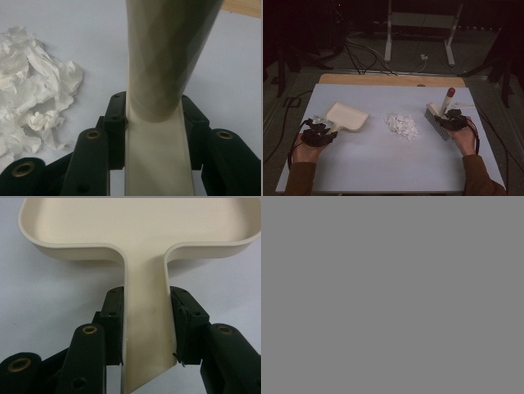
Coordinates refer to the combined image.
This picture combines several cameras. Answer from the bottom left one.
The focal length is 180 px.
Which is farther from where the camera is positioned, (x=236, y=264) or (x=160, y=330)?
(x=236, y=264)

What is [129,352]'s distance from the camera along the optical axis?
0.086 meters

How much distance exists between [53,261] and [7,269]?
0.156ft

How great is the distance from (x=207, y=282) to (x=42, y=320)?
0.536ft

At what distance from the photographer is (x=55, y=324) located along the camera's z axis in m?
0.160

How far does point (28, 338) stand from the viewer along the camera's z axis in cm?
15.4

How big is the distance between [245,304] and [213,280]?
37mm

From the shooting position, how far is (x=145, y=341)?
8.7 centimetres

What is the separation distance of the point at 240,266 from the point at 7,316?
0.773 ft

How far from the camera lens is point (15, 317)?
0.529 ft

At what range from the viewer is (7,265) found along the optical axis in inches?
7.13

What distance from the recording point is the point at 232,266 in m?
0.185

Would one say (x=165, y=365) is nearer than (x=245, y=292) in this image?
Yes

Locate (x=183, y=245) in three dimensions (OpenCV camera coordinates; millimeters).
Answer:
(29, -27, 96)

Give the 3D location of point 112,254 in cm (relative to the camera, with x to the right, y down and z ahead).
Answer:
(-1.0, -2.3, 10.0)

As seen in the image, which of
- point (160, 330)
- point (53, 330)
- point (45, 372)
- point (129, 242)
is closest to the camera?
point (45, 372)

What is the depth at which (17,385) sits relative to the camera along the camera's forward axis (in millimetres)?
50
